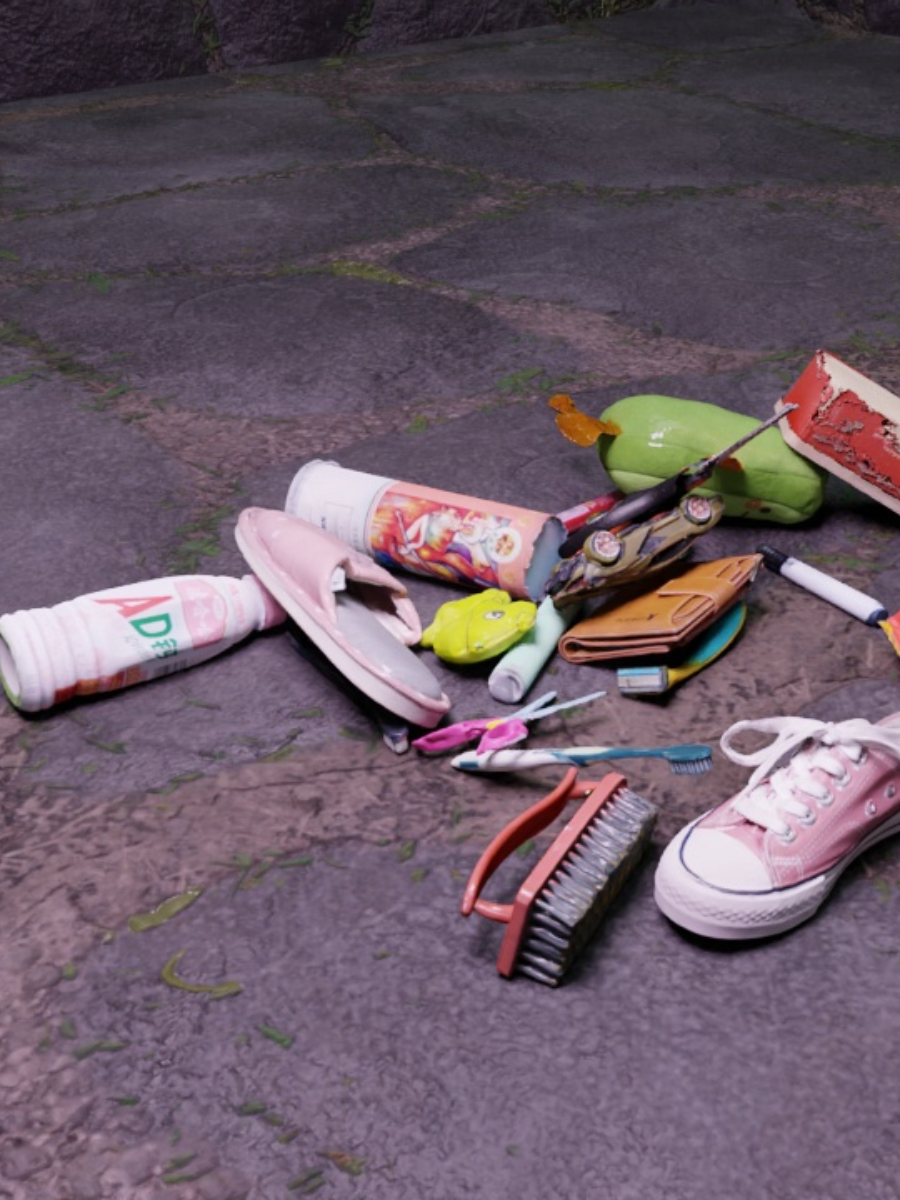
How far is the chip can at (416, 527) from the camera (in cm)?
118.3
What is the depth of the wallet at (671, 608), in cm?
109.4
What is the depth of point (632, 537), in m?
1.200
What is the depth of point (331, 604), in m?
1.045
